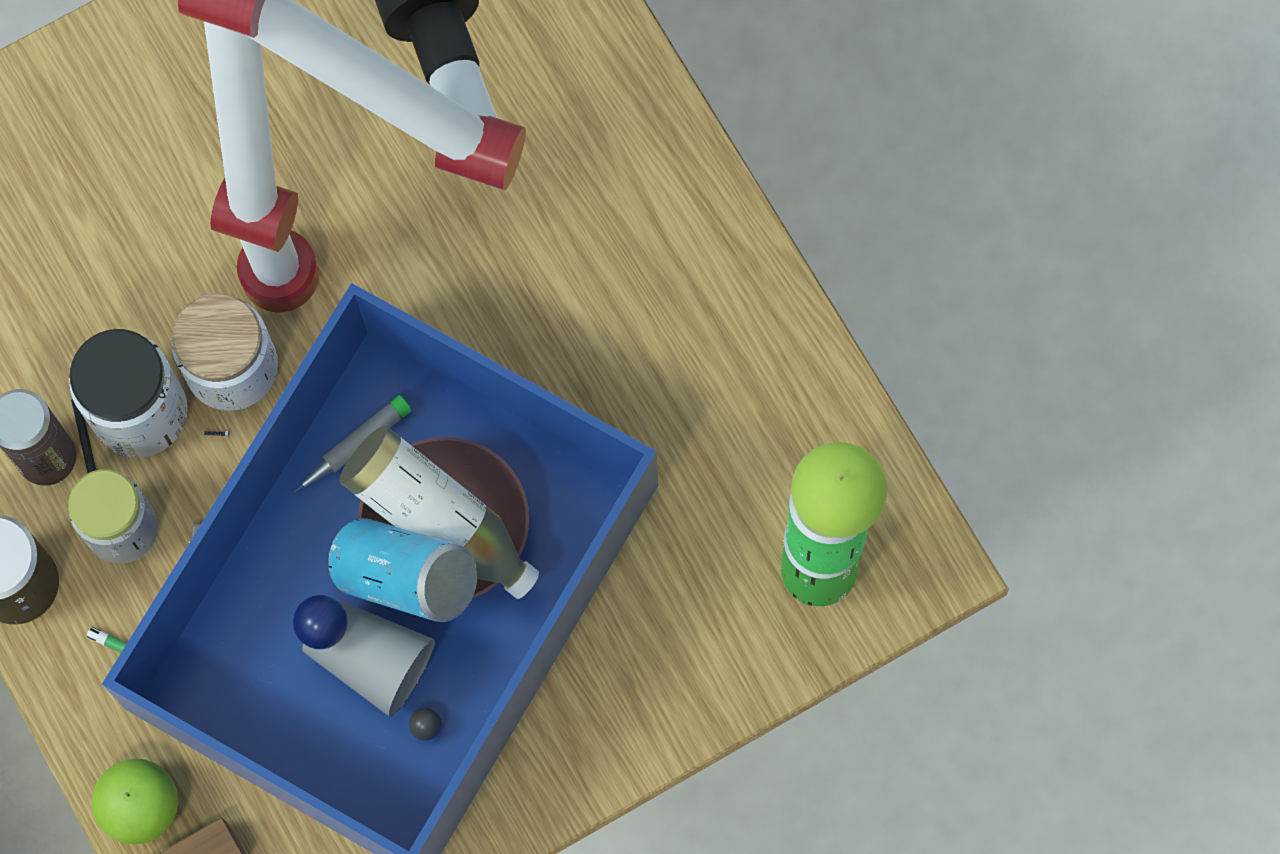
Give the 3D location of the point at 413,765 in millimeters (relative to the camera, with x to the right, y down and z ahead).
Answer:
(-194, 290, 2905)

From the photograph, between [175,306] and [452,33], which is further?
[175,306]

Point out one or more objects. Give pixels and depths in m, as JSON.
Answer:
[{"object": "jar", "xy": [112, 516], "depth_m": 2.868}, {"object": "bottle", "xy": [434, 506], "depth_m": 2.831}]

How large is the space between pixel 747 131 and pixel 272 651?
1.052m

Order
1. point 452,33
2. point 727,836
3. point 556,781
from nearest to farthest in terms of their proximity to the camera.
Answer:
point 452,33
point 556,781
point 727,836

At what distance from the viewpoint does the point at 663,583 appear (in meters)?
2.945

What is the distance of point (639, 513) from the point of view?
294.8 cm

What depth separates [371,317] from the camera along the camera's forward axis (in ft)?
9.643

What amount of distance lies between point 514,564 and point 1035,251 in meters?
1.028

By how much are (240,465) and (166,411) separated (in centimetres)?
9.9

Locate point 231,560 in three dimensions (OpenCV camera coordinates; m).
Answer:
(-0.356, 0.116, 2.955)

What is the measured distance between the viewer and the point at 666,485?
2968 mm

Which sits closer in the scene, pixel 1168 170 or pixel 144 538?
pixel 144 538

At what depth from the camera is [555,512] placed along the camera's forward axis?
116.54 inches

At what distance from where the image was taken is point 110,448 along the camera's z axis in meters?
2.971

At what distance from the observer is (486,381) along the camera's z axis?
2.924m

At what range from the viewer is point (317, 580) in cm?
294.9

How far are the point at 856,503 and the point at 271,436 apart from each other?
538 millimetres
